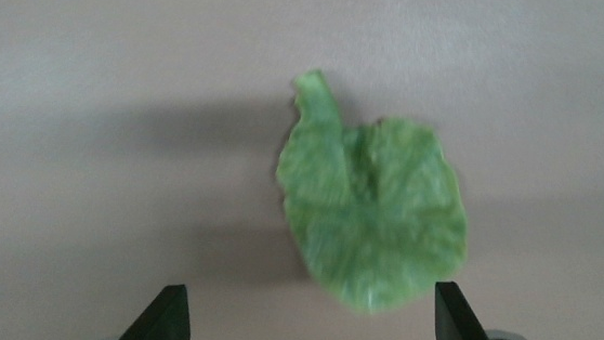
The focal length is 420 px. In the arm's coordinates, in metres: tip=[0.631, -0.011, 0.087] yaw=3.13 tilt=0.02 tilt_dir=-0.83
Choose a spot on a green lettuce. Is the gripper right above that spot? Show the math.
Green lettuce: at (375, 211)
Going straight down, the gripper lands at: (321, 225)
Offset right in the image ≈ 0.031 m
Offset up in the image ≈ 0.008 m
Image right, in the arm's axes = (cos(yaw), sin(yaw)) = (cos(3.13), sin(3.13)) = (-1.000, 0.012)
Image up, in the arm's axes = (-sin(yaw), cos(yaw)) = (-0.012, -1.000)
Move = offset right × image right + offset up × image up = 0.031 × (-1.000, 0.012) + 0.008 × (-0.012, -1.000) = (-0.031, -0.008) m
Goal = tip + move = (0.631, -0.011) + (-0.031, -0.008) = (0.600, -0.019) m
Length of the move = √((-0.031)² + (-0.008)²) = 0.032 m
Lined up (within 0.02 m)? 0.032 ≥ 0.02, so no
